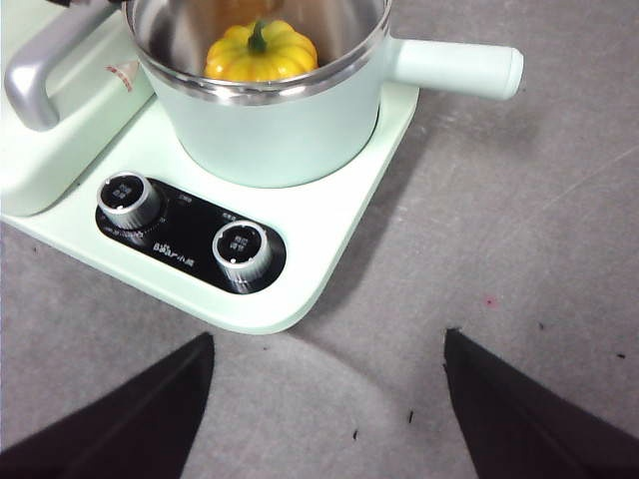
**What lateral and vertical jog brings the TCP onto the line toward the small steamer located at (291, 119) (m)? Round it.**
0.02 m left and 0.04 m up

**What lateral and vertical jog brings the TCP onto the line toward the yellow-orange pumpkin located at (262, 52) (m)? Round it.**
0.04 m left and 0.08 m up

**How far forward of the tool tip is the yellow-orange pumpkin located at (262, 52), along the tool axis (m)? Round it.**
0.22 m

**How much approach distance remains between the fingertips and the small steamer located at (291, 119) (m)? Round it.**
0.15 m

